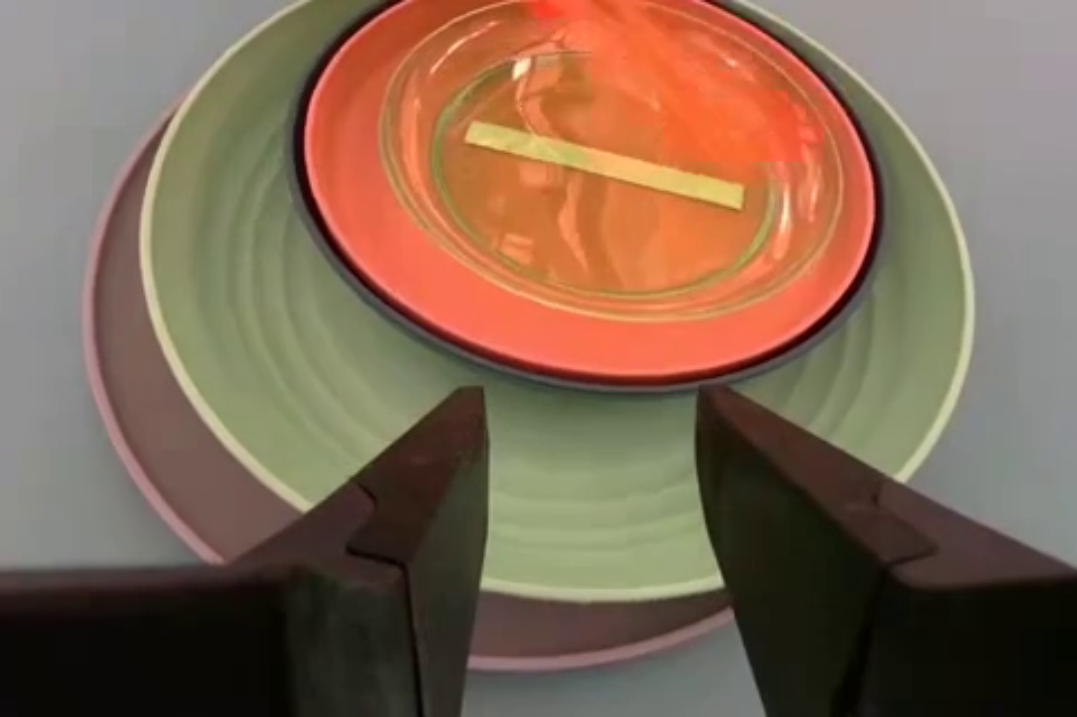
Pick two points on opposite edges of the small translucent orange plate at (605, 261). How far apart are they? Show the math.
True span ~ 18.3 cm
Edges: (302, 155), (878, 203)
Apparent span = sqrt((878 - 302)**2 + (203 - 155)**2) = 578 px
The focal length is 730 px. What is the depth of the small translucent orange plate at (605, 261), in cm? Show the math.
Distance from the camera = focal length * true span / apparent span = 730 * 18.3 / 578 = 23.1 cm
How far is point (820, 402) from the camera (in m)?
0.218
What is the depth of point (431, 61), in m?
0.262
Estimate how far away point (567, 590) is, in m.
0.163
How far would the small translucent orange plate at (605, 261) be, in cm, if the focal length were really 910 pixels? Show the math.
Distance from the camera = focal length * true span / apparent span = 910 * 18.3 / 578 = 28.8 cm
